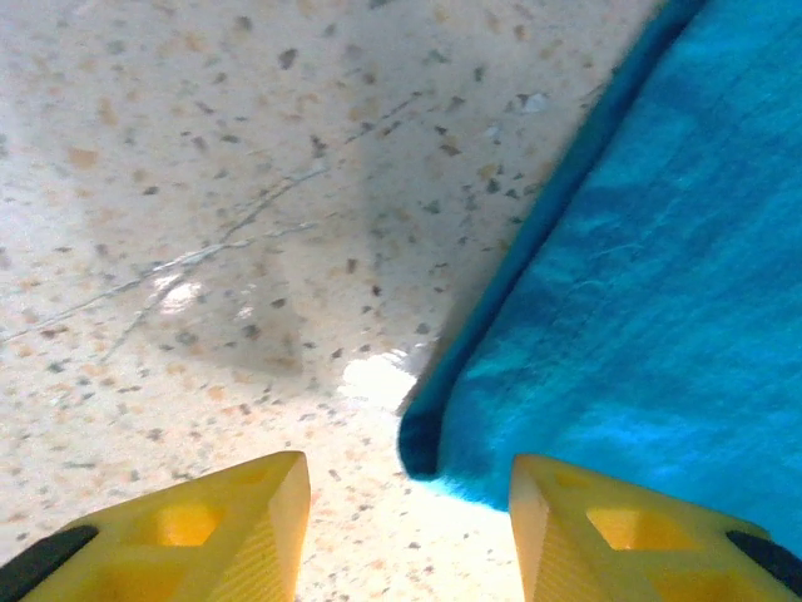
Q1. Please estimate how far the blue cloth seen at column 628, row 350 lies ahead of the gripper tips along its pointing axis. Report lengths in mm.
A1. 20mm

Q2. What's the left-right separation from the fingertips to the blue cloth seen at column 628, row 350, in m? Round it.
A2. right: 0.05m

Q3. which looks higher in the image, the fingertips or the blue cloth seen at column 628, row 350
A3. the blue cloth seen at column 628, row 350

